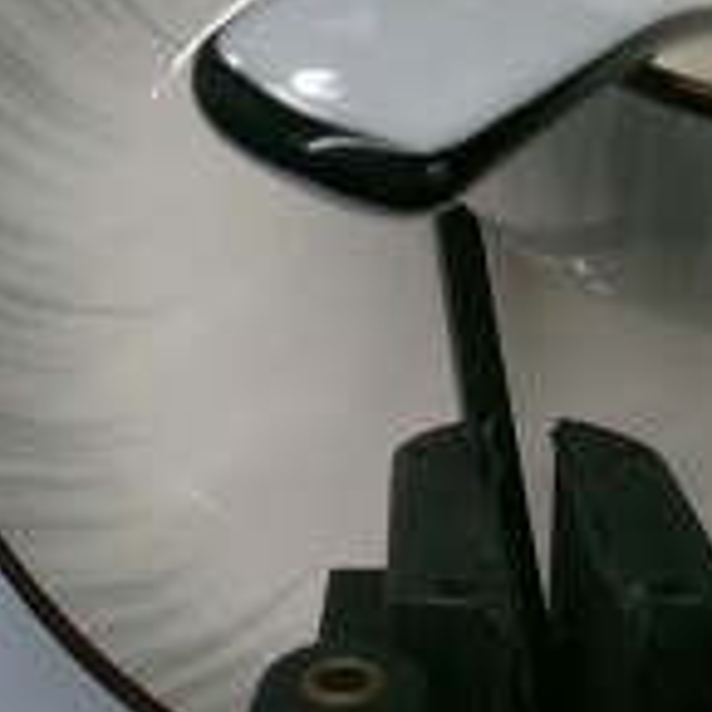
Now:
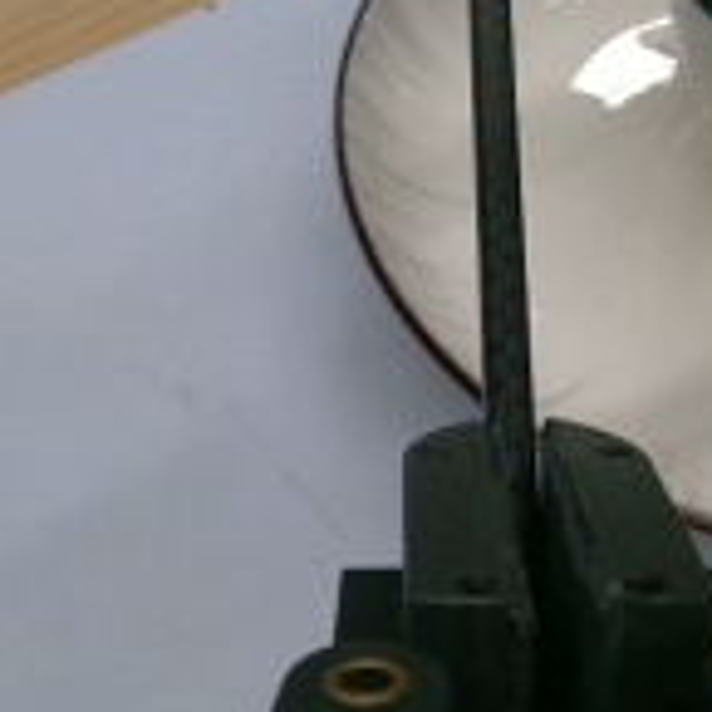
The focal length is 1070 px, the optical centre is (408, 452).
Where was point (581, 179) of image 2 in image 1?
[302, 251]
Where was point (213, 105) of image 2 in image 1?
out of view
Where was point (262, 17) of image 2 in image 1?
out of view
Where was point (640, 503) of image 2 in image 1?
on the gripper
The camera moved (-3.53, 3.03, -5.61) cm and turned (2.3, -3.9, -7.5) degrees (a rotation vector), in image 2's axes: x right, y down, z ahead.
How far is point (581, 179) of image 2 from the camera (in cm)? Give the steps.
In image 1: (302, 251)
Lens distortion: small
Corrected for the turn = (302, 251) rotated by (-2.3, 3.9, 7.5) degrees = (399, 288)
Disparity in x = 399 - 581 = -182 px
Pixels from centre = 399 - 408 = -9 px
Depth = (focal length · move right - pixels from centre · move ahead) / disparity = (1070 · (-3.53) - (-9) · (-5.61)) / (-182) = (-3777.1 - 50.49) / (-182) = -3827.59 / (-182) = 21.0 cm
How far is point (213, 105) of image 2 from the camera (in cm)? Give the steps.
In image 1: out of view, so can't triangulate
Estimated depth ≈ 23.7 cm
